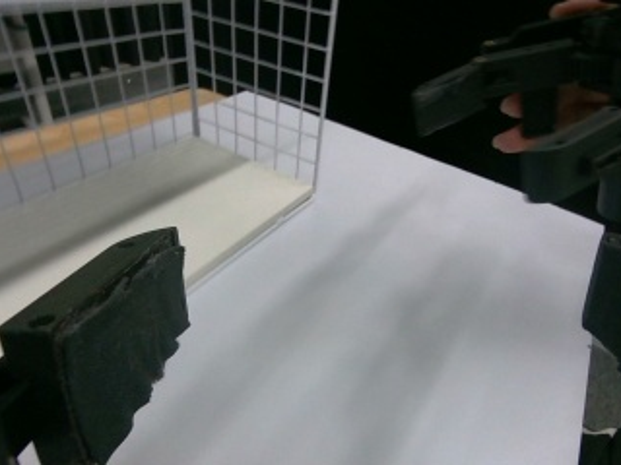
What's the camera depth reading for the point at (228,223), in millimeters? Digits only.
349

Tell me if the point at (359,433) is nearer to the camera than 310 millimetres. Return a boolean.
True

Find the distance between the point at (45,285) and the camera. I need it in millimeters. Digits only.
277

